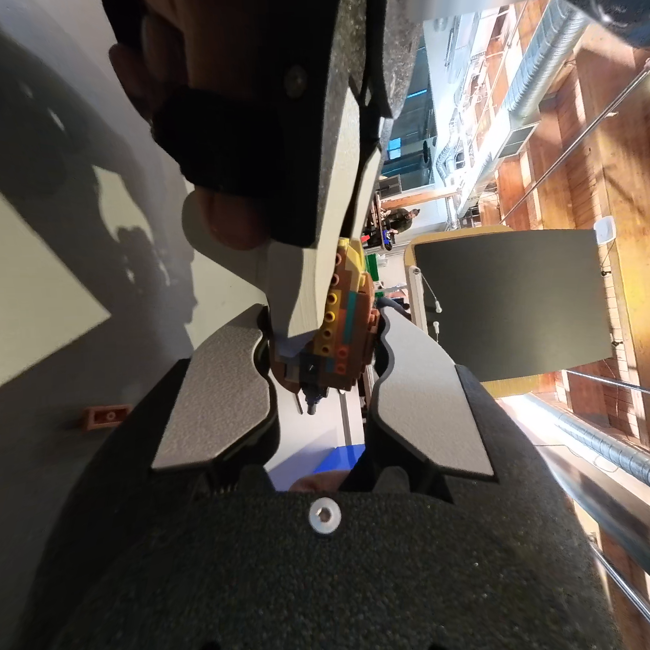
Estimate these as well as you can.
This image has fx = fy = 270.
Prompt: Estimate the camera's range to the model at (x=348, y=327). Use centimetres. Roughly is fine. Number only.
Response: 12

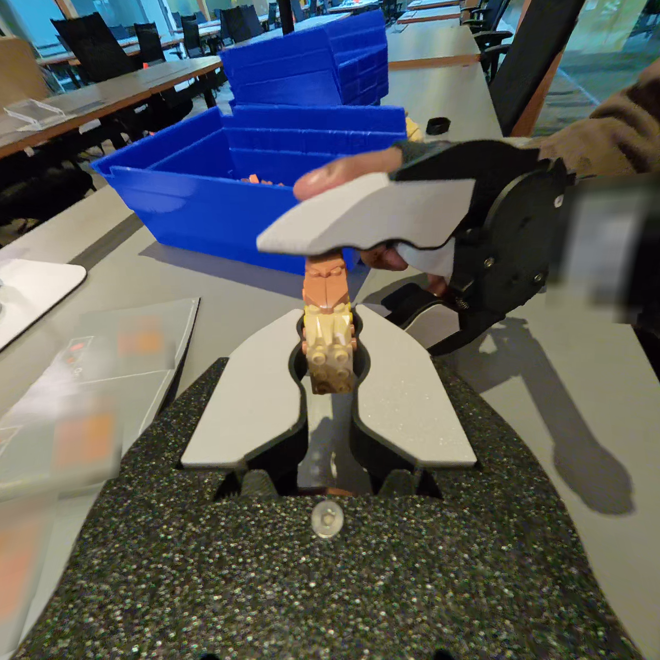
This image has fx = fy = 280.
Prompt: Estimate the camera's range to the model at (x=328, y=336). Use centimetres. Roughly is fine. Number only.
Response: 9

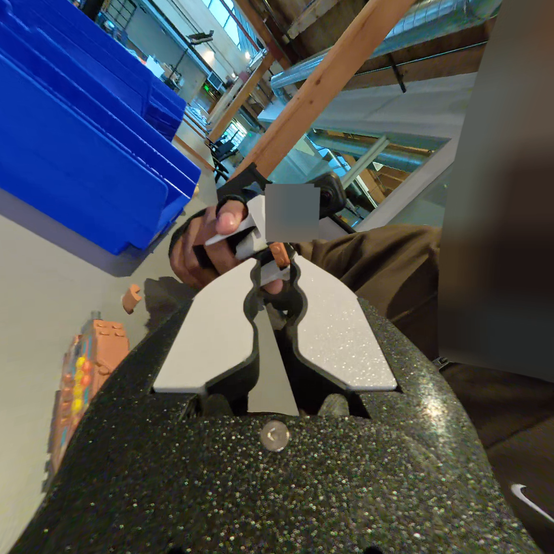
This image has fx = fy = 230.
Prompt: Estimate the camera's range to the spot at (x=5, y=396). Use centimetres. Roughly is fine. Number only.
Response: 12

